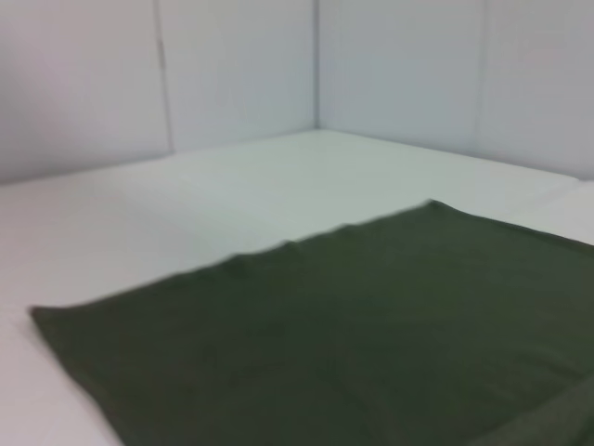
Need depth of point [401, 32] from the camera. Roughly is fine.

It's about 106 cm away.

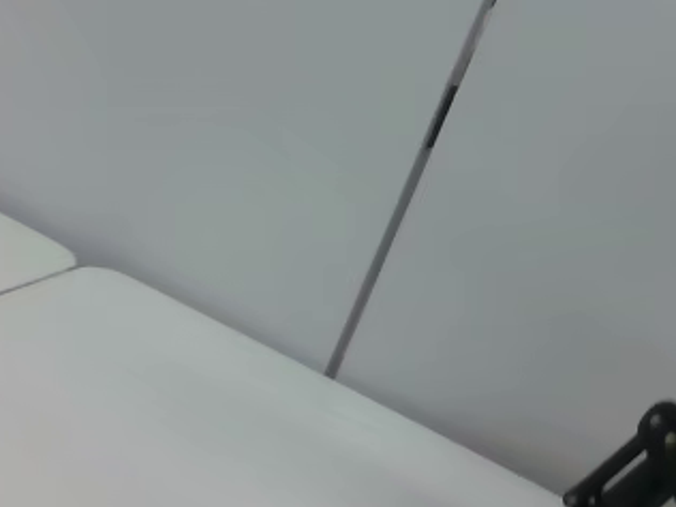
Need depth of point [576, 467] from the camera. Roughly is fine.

It's about 82 cm away.

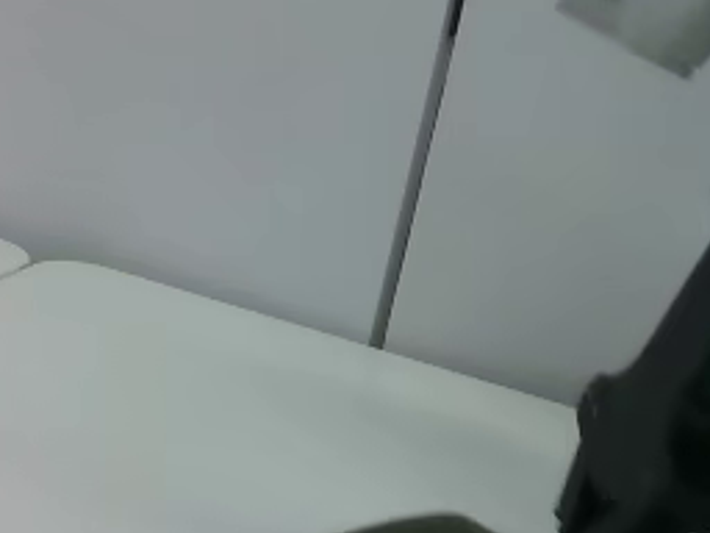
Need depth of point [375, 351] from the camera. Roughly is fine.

It's about 84 cm away.

